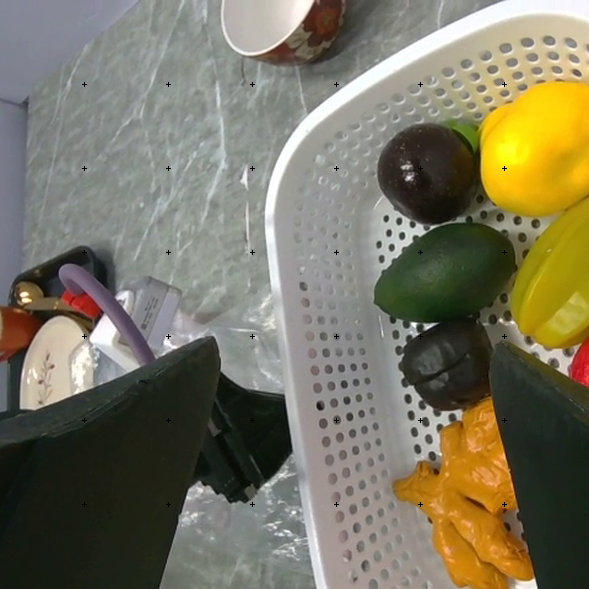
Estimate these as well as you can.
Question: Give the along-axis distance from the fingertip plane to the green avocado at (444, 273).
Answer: The green avocado at (444, 273) is 4.4 inches ahead.

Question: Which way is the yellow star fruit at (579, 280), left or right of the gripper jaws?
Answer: Looks like right.

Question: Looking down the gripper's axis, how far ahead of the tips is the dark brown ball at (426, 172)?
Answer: About 6.4 inches, forward only.

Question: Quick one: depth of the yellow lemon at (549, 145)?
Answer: 9.8 inches, roughly.

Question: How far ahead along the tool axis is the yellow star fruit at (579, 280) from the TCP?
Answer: It's 3.2 inches.

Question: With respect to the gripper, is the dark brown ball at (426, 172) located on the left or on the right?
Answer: Right.

